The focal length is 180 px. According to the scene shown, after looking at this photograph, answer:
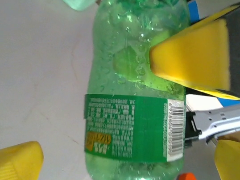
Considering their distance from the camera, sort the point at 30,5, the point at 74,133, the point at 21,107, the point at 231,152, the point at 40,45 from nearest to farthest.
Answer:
the point at 231,152 < the point at 21,107 < the point at 74,133 < the point at 40,45 < the point at 30,5

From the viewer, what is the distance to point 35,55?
0.40 metres

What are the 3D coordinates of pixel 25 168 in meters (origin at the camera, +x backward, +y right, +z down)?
(-0.083, -0.043, 0.036)

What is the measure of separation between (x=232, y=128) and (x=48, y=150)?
40.9cm

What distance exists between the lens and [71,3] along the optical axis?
1.762ft

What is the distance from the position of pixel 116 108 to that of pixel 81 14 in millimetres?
557

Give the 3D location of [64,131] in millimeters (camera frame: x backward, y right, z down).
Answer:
(-370, -114, 86)

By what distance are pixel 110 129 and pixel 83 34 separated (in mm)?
499

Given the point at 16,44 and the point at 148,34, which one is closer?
the point at 148,34

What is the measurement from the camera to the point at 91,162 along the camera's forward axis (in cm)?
9.4

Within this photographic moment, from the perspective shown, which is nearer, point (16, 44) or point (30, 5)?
point (16, 44)

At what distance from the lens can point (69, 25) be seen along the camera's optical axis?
1.688ft

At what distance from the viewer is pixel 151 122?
3.40 inches

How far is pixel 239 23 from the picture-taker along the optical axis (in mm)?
85

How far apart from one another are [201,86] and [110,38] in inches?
2.17

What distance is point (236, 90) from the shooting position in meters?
0.09

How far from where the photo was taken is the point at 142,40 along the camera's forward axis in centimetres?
9.7

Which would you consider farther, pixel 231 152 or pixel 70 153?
pixel 70 153

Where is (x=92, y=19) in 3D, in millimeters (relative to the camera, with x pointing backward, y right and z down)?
(-599, -94, -243)

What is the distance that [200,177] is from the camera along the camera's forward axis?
1.978ft

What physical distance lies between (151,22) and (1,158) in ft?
0.32

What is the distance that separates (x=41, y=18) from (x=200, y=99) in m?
0.66

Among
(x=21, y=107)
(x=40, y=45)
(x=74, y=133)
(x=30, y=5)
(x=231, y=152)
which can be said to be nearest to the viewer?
(x=231, y=152)
